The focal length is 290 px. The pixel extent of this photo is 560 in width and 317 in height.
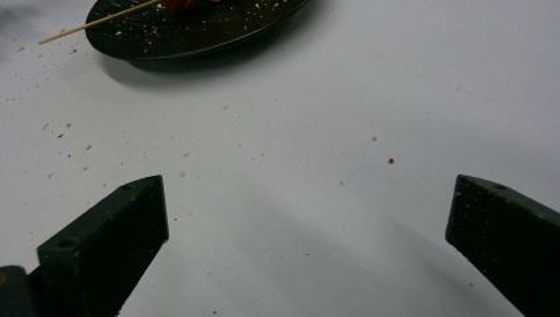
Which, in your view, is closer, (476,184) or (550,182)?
(476,184)

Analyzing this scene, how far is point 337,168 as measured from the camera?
0.461ft

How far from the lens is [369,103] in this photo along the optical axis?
0.162 meters

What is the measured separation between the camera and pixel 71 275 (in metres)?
0.053

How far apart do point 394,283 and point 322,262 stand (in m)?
0.027

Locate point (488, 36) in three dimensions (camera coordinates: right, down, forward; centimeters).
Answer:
(13.1, -7.6, 17.8)

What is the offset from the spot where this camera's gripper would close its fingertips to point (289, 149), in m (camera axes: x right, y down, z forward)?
(-0.003, -0.011, 0.040)

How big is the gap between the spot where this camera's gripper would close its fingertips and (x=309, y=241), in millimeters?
30

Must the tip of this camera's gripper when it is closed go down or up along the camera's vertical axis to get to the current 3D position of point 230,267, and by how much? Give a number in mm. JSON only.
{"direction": "down", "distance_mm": 39}

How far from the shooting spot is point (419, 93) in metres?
0.161

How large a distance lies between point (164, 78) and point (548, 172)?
0.749 feet

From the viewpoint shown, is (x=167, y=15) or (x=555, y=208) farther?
(x=167, y=15)

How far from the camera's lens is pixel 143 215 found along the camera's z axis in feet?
0.250

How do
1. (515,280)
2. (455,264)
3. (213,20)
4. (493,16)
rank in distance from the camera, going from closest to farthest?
(515,280) < (455,264) < (493,16) < (213,20)

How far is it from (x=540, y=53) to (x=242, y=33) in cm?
17.7

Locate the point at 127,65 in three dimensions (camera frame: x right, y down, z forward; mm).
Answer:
(-123, -75, 231)

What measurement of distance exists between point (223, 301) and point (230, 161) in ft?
0.226

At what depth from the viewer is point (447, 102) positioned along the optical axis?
153 mm

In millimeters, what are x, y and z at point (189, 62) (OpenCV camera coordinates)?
(-69, -73, 219)

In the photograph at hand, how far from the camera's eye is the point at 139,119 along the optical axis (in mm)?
188

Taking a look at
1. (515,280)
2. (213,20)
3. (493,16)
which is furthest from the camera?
(213,20)

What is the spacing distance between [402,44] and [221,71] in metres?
0.124

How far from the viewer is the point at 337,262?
0.377ft

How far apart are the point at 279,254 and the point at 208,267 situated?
31mm

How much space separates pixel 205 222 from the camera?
135 millimetres

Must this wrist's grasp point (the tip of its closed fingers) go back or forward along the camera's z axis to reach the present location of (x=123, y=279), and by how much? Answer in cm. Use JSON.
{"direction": "back", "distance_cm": 4.5}

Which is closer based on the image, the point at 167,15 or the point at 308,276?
the point at 308,276
